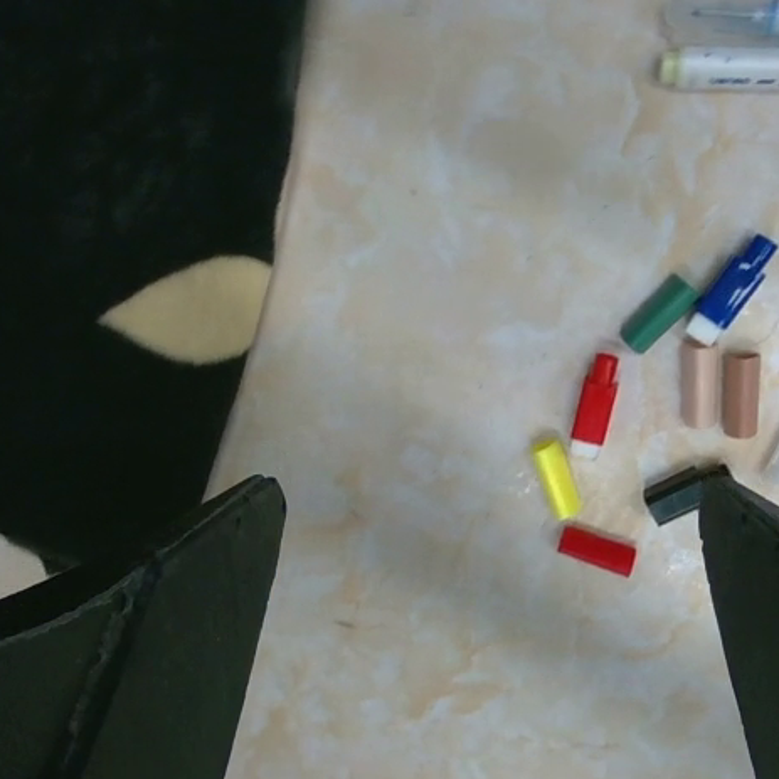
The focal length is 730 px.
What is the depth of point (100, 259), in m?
0.223
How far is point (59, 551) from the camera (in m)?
0.274
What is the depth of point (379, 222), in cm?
28.3
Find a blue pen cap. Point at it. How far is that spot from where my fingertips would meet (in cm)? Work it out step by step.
Where the fingertips would meet: pixel (488, 498), depth ≈ 14.9 cm
Blue pen cap: pixel (736, 285), depth ≈ 25.1 cm
Forward = object depth - fingertip depth = 25.1 - 14.9 = 10.2 cm
Right of the fingertips ≈ 8.6 cm
Down from the fingertips ≈ -6.0 cm
Distance = √(forward² + right² + down²) = √(10.2² + 8.6² + (-6.0)²) = 14.6 cm
